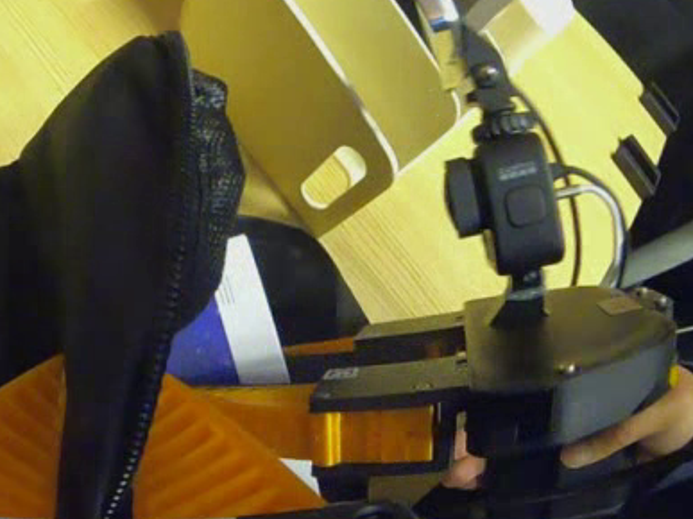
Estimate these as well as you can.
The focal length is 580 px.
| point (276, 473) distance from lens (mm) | 105 |
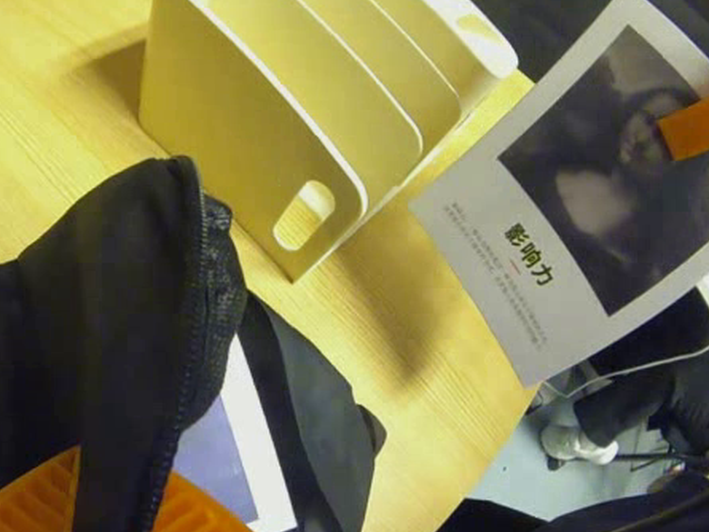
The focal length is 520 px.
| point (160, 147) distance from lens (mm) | 408 |
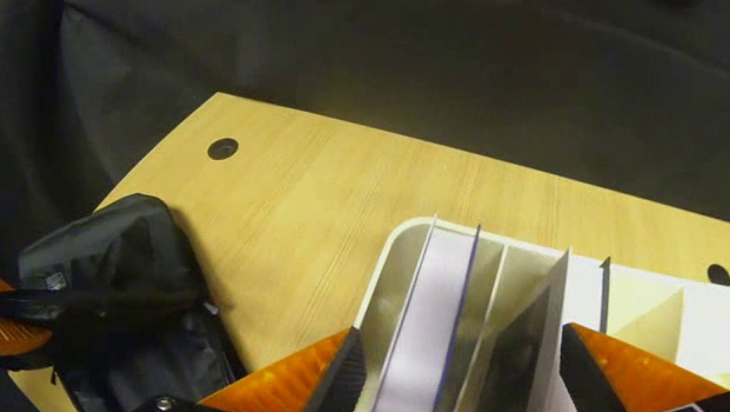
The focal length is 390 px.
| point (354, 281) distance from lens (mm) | 455 |
